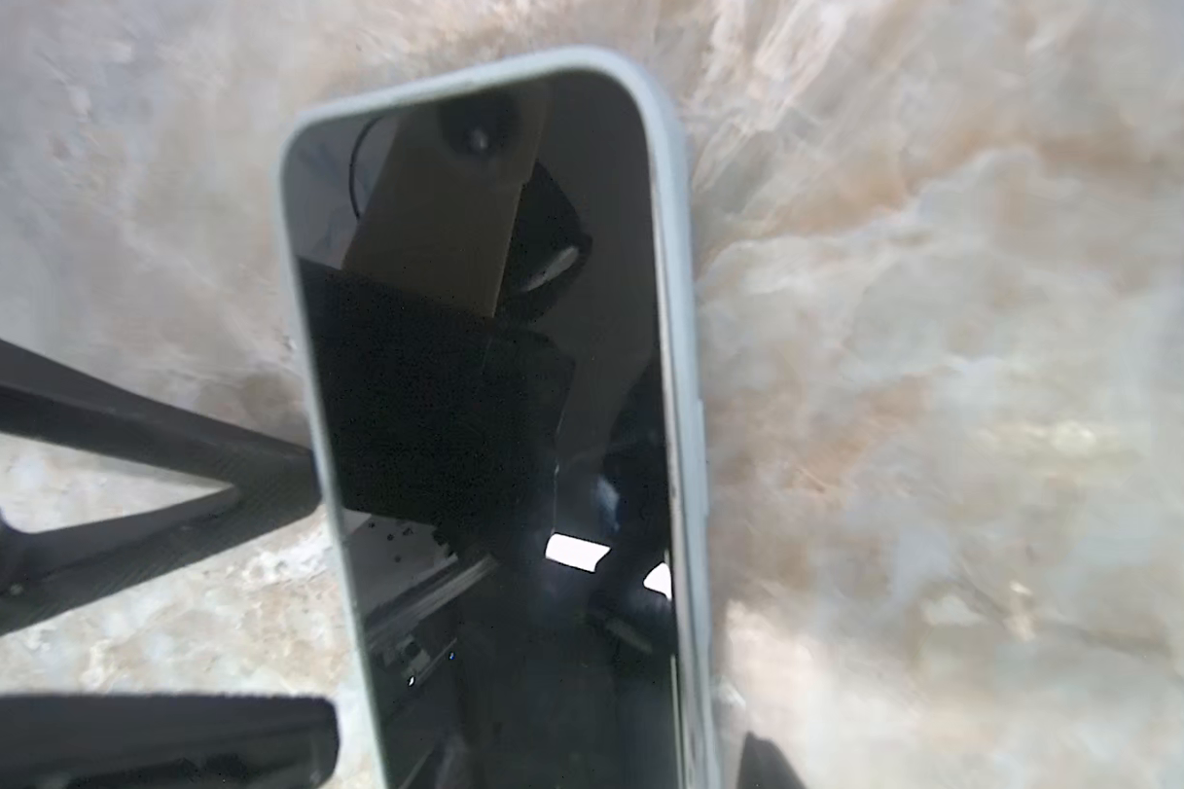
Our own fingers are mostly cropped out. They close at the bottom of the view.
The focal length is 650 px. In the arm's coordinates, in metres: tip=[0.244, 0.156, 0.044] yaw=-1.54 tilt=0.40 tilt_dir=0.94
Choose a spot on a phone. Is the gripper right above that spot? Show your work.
Phone: pixel (486, 205)
Spot straight below the gripper: (633, 687)
Offset right in the picture: about -0.024 m
Offset up in the picture: about 0.076 m
Picture right, in the arm's axes = (cos(yaw), sin(yaw)) = (cos(-1.54), sin(-1.54)) = (0.031, -1.000)
Picture up, in the arm's axes = (-sin(yaw), cos(yaw)) = (1.000, 0.031)
Move = offset right * picture right + offset up * picture up = -0.024 * (0.031, -1.000) + 0.076 * (1.000, 0.031) = (0.075, 0.026) m
Goal = tip + move = (0.244, 0.156) + (0.075, 0.026) = (0.319, 0.182) m
Length of the move = sqrt(0.075^2 + 0.026^2) = 0.079 m
Lined up (within 0.02 m)? 0.079 >= 0.02, so no
